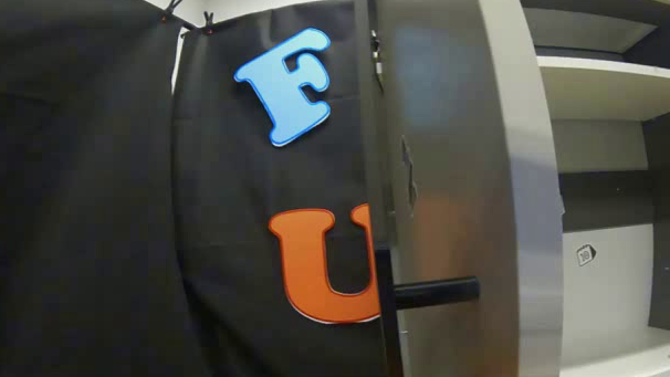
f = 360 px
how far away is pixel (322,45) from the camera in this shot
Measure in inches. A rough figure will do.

The depth is 33 inches.

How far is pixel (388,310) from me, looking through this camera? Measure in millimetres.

Roughly 107 millimetres.

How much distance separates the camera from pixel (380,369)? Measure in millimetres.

Estimated at 707 millimetres.

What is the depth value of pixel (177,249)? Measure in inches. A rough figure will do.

Roughly 32 inches from the viewpoint.

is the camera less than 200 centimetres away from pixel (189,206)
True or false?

True

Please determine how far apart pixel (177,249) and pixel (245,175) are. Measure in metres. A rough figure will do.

The distance is about 0.27 metres.

